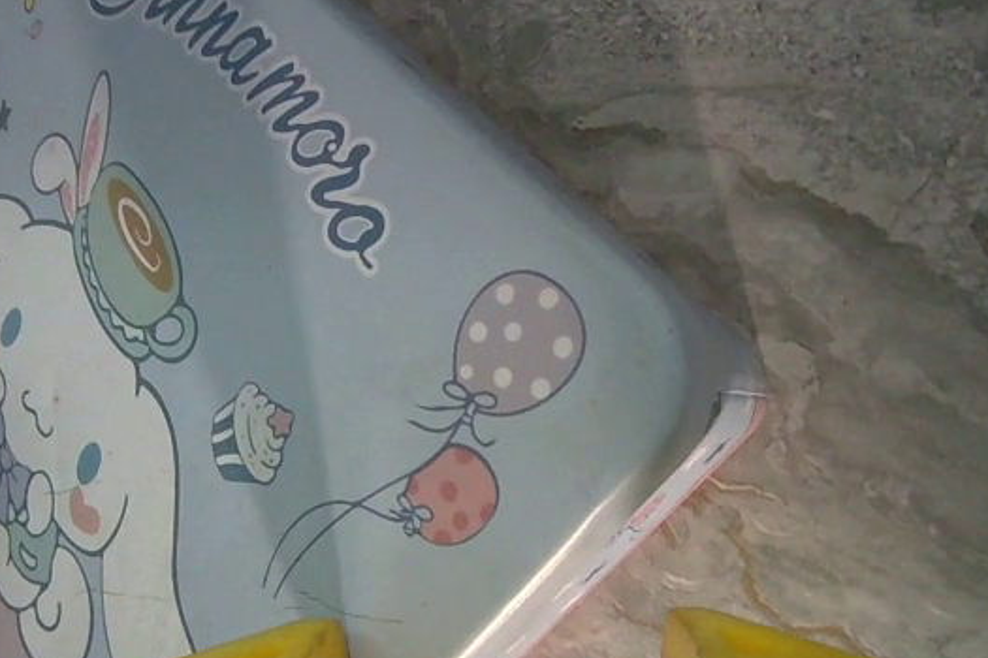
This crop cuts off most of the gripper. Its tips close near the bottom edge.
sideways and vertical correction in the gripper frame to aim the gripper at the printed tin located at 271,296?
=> left: 33 millimeters; up: 37 millimeters
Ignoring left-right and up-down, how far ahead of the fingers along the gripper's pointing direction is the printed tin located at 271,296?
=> 31 millimeters
